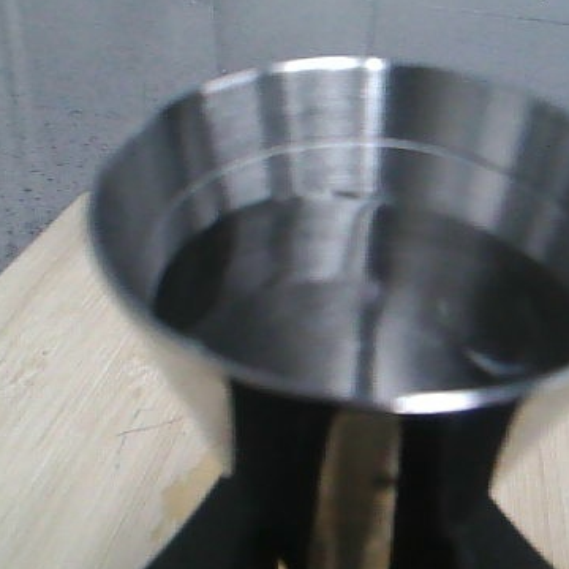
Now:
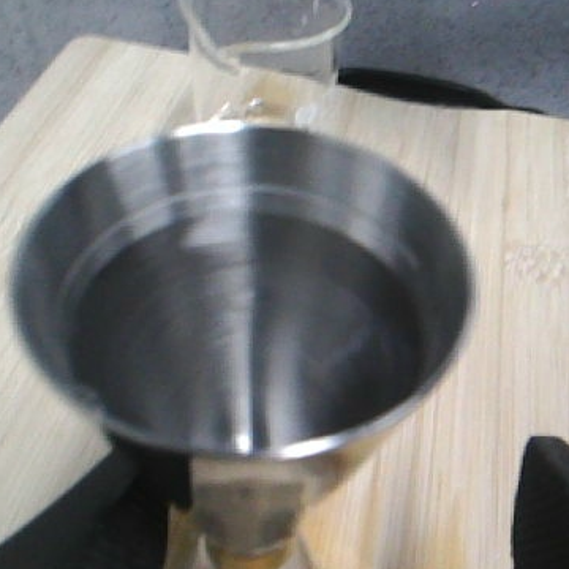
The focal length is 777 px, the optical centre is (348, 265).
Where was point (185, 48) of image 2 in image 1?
hidden
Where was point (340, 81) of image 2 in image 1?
hidden
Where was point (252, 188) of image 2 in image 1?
moved
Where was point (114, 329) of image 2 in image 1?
moved
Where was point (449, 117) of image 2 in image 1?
hidden
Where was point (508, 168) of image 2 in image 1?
hidden
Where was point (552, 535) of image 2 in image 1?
on the gripper
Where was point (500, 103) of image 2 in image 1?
hidden
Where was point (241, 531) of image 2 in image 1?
moved
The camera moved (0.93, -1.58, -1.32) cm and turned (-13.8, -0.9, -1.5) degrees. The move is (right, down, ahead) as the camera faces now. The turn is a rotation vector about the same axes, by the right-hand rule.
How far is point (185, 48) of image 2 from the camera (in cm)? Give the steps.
Same point in image 1: hidden, so can't triangulate
Depth ≈ 35.1 cm
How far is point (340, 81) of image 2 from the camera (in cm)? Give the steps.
Same point in image 1: hidden, so can't triangulate
Depth ≈ 34.2 cm
